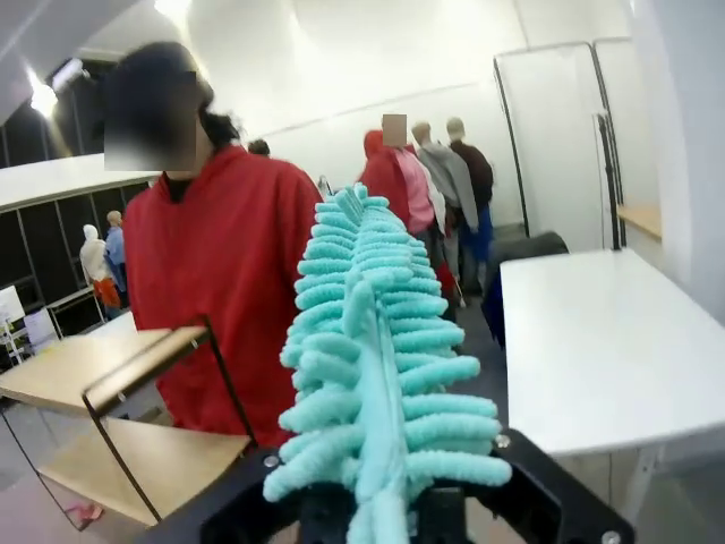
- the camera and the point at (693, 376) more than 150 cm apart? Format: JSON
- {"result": false}
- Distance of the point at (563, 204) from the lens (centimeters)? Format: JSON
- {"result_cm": 329.9}
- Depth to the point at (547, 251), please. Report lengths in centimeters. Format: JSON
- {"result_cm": 207.7}
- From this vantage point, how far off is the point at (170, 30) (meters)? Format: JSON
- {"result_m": 4.759}
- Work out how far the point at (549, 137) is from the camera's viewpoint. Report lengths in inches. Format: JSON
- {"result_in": 123.3}
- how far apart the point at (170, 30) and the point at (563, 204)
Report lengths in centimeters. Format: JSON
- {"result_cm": 575.3}
